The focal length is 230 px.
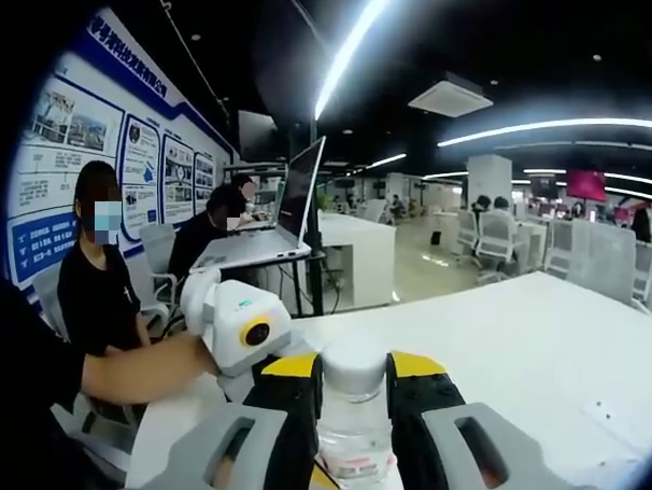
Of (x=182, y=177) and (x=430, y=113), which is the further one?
(x=430, y=113)

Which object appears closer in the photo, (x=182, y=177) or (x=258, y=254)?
(x=258, y=254)

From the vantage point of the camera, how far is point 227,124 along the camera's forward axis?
3965 mm

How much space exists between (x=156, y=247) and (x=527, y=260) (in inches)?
170.19

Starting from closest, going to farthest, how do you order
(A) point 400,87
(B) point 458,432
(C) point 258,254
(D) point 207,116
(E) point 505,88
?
(B) point 458,432 → (C) point 258,254 → (E) point 505,88 → (A) point 400,87 → (D) point 207,116

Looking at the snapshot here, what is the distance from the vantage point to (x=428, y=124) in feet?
11.930

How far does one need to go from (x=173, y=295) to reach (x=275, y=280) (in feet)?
2.523

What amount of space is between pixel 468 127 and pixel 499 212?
90.84 inches

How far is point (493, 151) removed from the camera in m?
3.786

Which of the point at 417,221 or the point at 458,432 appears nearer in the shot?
the point at 458,432

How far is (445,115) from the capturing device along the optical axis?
3100 mm

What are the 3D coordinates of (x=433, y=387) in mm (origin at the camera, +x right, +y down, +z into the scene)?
(39, 53, 67)

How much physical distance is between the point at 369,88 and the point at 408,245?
10.265 feet

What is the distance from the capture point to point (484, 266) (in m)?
2.602

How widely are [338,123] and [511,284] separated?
174.70 inches

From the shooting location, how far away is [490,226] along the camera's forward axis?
87.96 inches

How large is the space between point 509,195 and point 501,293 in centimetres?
475.2

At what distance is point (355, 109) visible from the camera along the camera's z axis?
3.449 m

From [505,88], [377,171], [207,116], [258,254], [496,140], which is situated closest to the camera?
[258,254]

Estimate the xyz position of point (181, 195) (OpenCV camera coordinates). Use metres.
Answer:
(-1.931, -0.657, 2.541)

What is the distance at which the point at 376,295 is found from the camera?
2.023 m

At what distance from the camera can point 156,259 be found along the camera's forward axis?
4.736 ft

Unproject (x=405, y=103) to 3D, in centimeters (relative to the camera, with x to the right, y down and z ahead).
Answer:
(119.3, -227.9, 300.2)
